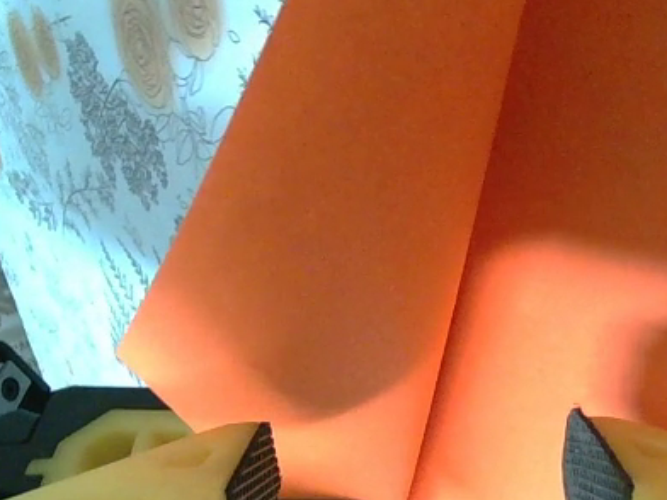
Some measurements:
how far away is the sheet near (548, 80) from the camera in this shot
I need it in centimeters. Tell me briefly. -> Roughly 8.6 centimeters.
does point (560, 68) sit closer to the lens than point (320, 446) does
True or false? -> true
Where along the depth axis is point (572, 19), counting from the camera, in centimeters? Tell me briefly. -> Close to 8.0 centimeters.
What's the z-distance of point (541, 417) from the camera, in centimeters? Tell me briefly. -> 10.6 centimeters or so.
